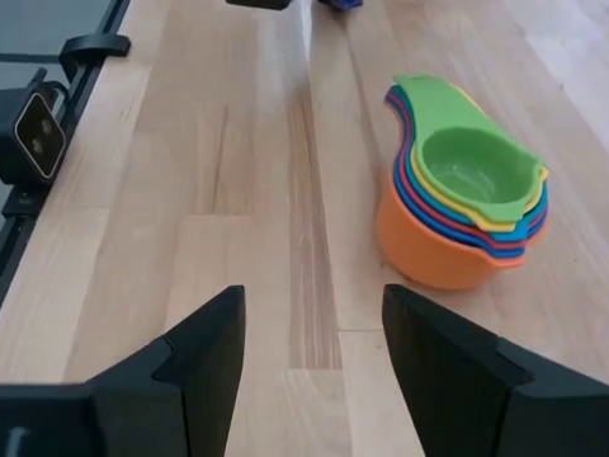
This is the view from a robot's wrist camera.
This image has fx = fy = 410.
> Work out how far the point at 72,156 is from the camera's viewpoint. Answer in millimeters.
~286 millimeters
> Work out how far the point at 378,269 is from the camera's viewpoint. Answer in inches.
~10.0 inches
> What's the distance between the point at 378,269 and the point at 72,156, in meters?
~0.229 meters
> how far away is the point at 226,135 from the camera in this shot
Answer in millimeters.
~314 millimeters
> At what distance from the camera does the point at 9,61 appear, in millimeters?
~1797 millimeters
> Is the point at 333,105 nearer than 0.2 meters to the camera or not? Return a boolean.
false
